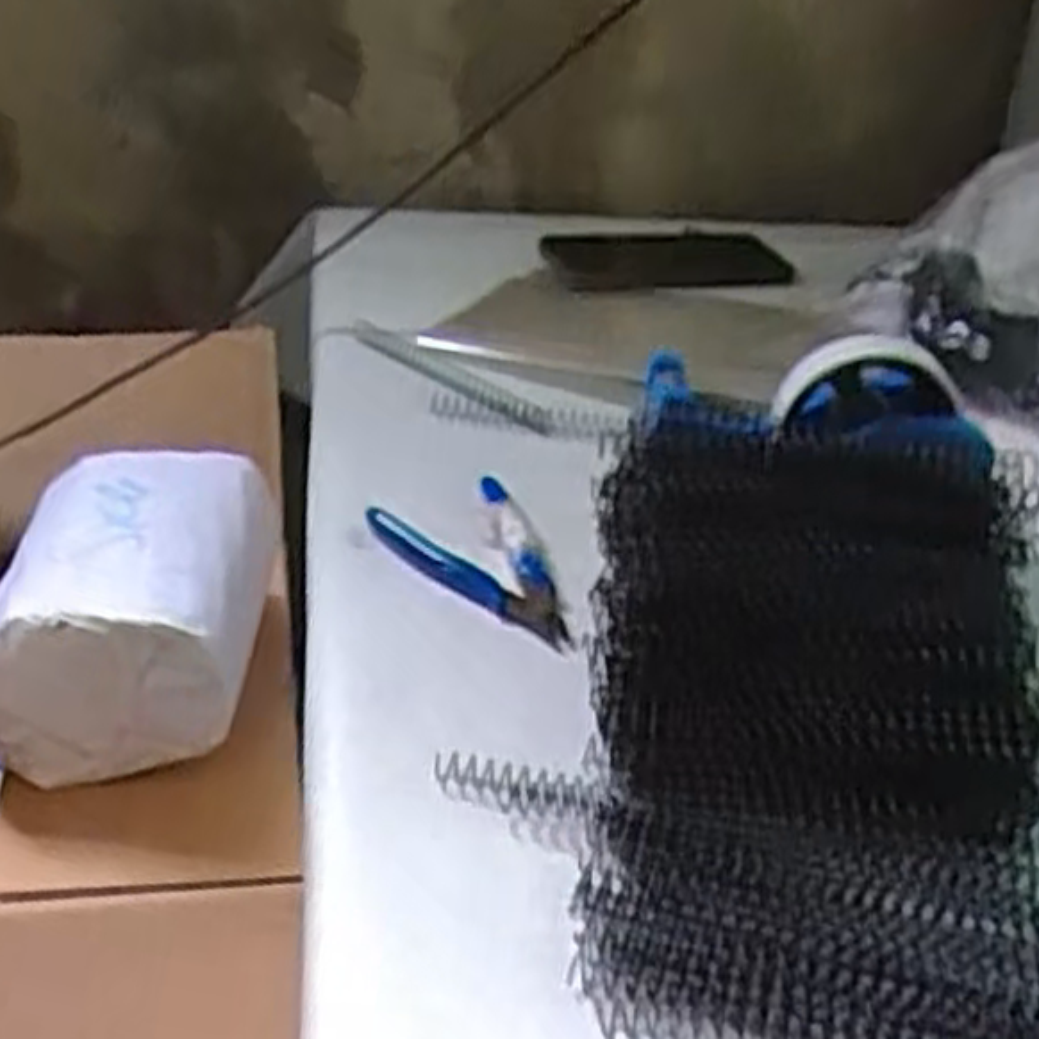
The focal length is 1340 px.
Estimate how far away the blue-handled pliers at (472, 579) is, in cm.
59.7
